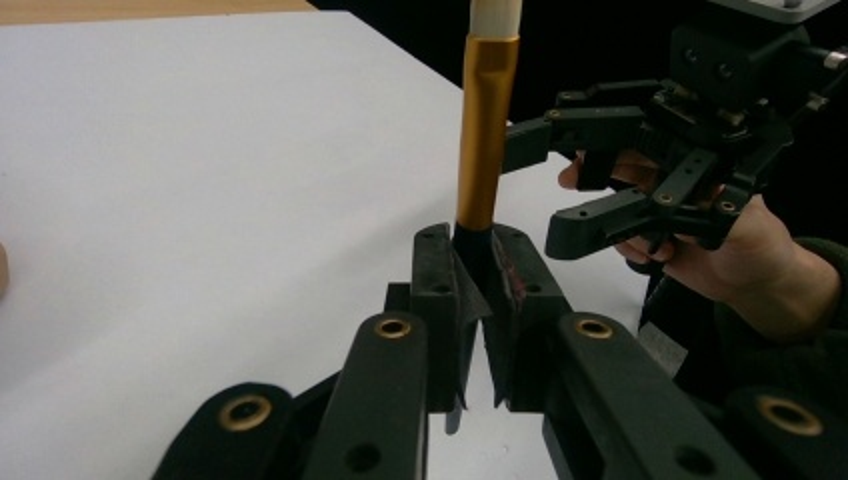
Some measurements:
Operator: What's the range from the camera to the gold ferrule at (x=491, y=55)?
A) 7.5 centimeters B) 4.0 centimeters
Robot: A)
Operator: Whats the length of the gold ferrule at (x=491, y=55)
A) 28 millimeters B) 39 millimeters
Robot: B)
